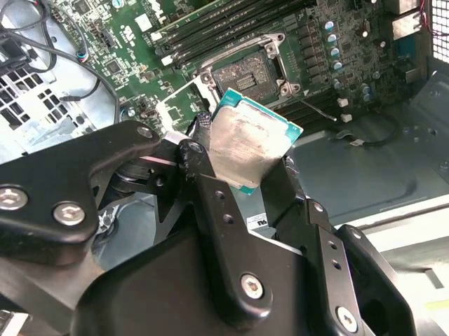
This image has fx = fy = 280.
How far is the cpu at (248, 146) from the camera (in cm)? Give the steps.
Actual span ≈ 3.9 cm
Endpoints: (210, 124), (276, 162)
Span in pixels = √((276 − 210)² + (162 − 124)²) = 76 px
Distance = focal length × actual span ÷ span in pixels = 280 × 3.9 ÷ 76 = 14.4 cm
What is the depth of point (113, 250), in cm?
32.8
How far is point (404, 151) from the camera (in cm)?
25.4
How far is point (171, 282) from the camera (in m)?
0.06
